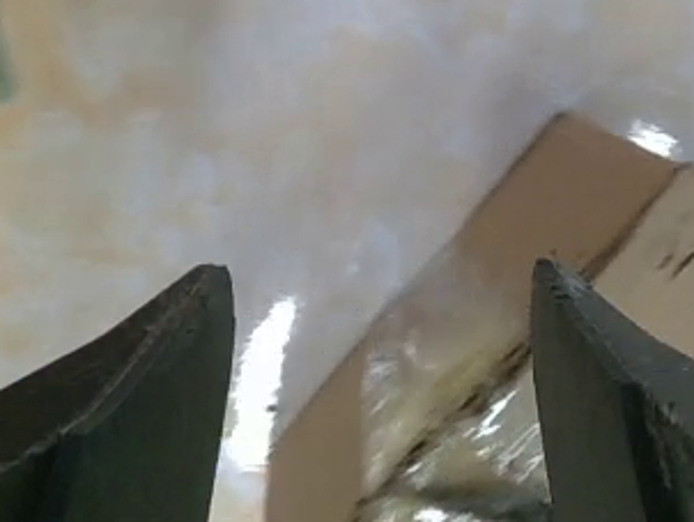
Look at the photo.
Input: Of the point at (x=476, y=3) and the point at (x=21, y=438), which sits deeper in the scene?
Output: The point at (x=476, y=3)
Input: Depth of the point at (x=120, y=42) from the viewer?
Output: 28.7 centimeters
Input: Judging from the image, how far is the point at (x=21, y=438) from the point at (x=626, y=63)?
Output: 25.9 centimeters
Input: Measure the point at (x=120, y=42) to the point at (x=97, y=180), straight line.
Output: 4.6 centimeters
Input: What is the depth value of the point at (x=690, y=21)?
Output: 29.1 centimeters
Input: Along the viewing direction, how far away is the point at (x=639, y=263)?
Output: 20.2 centimeters
